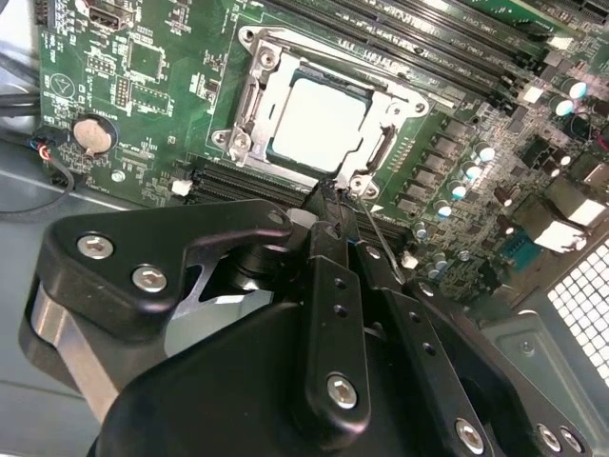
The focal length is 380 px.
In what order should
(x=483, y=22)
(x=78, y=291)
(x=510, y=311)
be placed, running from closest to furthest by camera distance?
(x=78, y=291)
(x=483, y=22)
(x=510, y=311)

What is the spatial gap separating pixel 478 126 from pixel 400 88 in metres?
0.050

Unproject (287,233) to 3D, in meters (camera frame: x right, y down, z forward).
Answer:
(-0.004, 0.002, 0.109)

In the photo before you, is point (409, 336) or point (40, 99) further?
point (40, 99)

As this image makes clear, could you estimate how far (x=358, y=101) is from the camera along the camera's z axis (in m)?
0.189

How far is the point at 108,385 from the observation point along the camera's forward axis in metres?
0.061

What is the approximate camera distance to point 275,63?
18.0 cm

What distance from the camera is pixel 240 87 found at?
0.194 m

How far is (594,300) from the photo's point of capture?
0.197m

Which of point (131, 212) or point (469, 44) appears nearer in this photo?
point (131, 212)

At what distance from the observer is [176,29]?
179 millimetres

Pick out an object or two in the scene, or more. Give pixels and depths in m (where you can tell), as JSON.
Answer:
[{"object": "thin wire lever", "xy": [387, 248]}, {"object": "green board", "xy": [144, 106], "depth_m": 0.201}]

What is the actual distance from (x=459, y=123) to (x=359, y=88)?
0.182 ft

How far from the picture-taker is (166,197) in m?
0.235

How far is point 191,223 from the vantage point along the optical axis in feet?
0.295

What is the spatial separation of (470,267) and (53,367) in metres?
0.252

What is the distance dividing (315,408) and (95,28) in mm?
201

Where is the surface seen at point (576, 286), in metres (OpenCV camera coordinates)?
(0.153, 0.033, 0.209)
